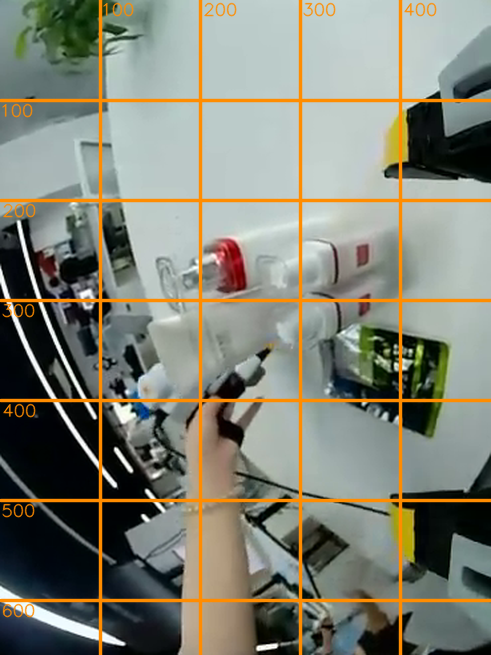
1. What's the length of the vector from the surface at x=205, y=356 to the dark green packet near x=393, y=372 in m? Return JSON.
{"answer_m": 0.2}
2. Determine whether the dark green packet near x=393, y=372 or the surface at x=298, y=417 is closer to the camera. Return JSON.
{"answer": "dark green packet near x=393, y=372"}
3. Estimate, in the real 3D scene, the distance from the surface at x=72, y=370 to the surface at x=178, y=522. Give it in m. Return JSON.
{"answer_m": 3.3}
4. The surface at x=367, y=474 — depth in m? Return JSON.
{"answer_m": 0.4}
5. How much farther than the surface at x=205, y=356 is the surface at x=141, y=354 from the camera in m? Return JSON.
{"answer_m": 2.5}
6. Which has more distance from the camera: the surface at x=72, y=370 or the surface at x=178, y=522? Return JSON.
{"answer": "surface at x=72, y=370"}
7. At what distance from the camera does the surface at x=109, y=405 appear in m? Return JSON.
{"answer_m": 5.1}
